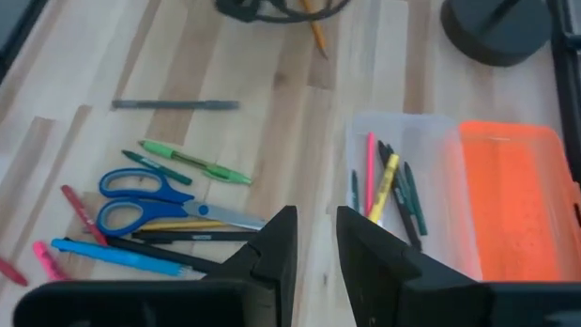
1. What's the as-the-crow-flies distance from the spot at pixel 388,281 to the spot at pixel 68,319?
(A) 11.9 cm
(B) 5.6 cm
(C) 25.3 cm
(D) 2.6 cm
B
2. Find the real distance, not the image one, between the spot at pixel 308,198 and the spot at pixel 107,246.
(A) 10.2 cm
(B) 21.7 cm
B
3. How much farther off is the spot at pixel 107,246 than the spot at pixel 388,281?
(A) 45.5 cm
(B) 24.2 cm
B
4. Tell me the distance between the camera and the spot at pixel 480,176.
(A) 38.1 cm
(B) 78.6 cm
A
